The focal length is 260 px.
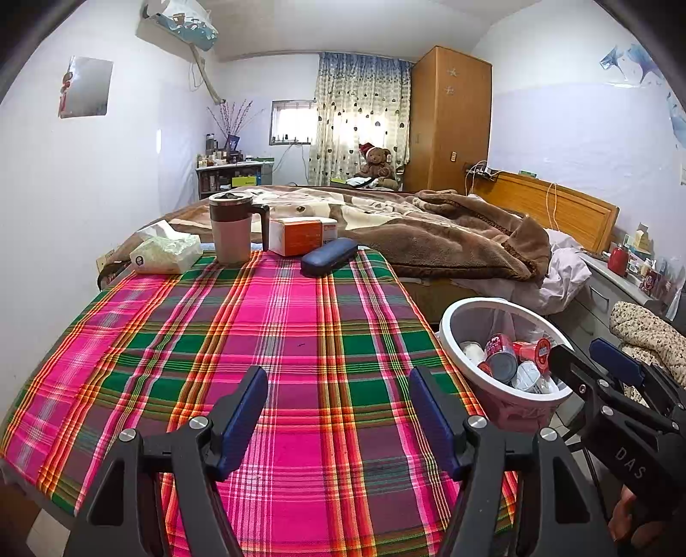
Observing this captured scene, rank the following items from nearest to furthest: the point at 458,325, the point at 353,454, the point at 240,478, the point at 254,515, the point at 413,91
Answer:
1. the point at 254,515
2. the point at 240,478
3. the point at 353,454
4. the point at 458,325
5. the point at 413,91

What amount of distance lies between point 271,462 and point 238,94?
10.645 ft

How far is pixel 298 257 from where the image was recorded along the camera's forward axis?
524 millimetres

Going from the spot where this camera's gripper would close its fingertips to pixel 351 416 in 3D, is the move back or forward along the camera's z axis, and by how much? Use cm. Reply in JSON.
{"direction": "forward", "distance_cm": 9.1}

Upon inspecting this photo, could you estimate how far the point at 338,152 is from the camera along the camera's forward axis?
2.492m

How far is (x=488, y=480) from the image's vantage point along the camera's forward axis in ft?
0.163

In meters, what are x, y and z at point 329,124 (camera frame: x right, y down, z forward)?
(-0.109, -1.844, 2.323)

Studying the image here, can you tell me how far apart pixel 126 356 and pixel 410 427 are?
13.16 inches

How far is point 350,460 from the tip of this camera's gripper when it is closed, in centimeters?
10.5

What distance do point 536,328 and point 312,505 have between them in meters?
0.451

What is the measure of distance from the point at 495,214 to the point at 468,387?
1206 mm

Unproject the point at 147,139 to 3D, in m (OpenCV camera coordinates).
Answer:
(-1.395, -1.166, 1.247)

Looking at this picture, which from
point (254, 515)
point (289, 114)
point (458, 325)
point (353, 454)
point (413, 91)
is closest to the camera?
point (254, 515)

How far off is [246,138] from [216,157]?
16.77 inches

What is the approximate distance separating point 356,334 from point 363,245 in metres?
0.488

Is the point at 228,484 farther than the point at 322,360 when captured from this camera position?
No

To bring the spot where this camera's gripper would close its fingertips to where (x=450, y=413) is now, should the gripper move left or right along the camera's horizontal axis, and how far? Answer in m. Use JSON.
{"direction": "right", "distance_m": 0.039}

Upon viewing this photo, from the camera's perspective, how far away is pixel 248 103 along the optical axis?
2154mm

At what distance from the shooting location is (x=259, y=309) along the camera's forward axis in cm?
35.8

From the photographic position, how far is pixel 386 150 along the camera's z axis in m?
2.432

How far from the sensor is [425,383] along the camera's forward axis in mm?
103

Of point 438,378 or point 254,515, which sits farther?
point 438,378

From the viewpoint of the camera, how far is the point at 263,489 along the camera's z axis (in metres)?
0.152

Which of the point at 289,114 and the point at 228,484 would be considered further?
the point at 289,114

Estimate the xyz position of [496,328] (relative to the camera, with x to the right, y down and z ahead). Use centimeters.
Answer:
(28.9, 5.2, 42.6)

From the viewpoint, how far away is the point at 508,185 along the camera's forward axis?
59.01 inches

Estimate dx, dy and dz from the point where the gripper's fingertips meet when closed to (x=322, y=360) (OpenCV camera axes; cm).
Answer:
(-1.9, 3.1, 15.3)
